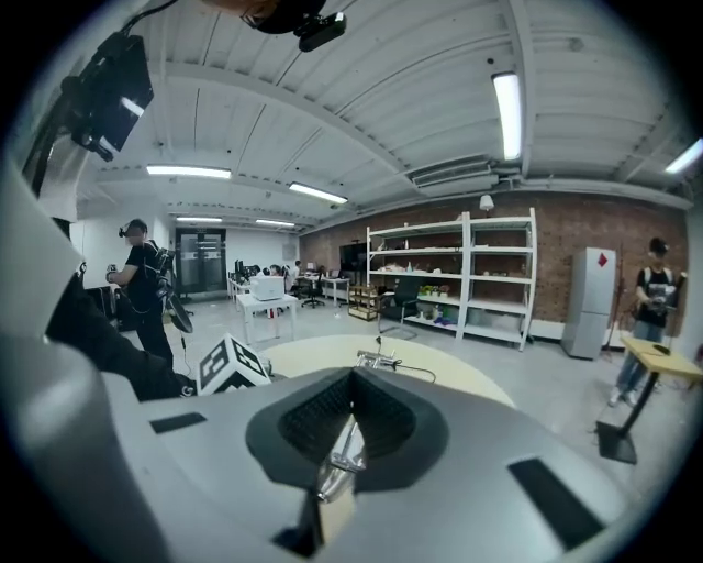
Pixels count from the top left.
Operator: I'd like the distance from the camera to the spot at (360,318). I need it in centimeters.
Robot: 331.1 centimeters.
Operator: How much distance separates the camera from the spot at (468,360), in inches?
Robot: 66.5 inches.
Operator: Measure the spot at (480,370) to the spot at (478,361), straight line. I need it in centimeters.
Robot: 18.6 centimeters.
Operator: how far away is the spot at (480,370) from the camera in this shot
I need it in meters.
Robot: 1.468 meters.
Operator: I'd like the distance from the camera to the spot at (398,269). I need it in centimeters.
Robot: 317.0 centimeters.
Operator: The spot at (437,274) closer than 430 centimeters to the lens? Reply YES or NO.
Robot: YES.
